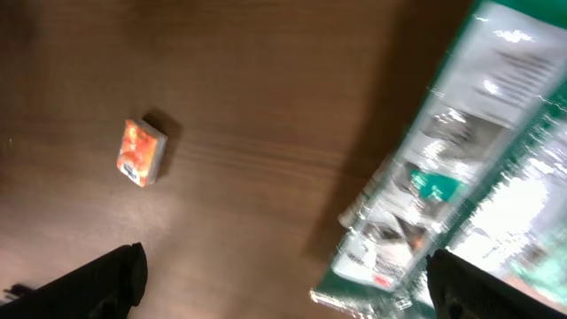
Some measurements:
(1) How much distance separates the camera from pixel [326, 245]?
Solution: 32.5 centimeters
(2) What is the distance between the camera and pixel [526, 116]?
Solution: 19.3 centimeters
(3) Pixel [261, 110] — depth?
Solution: 32.1 centimeters
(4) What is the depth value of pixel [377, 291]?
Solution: 28.3 centimeters
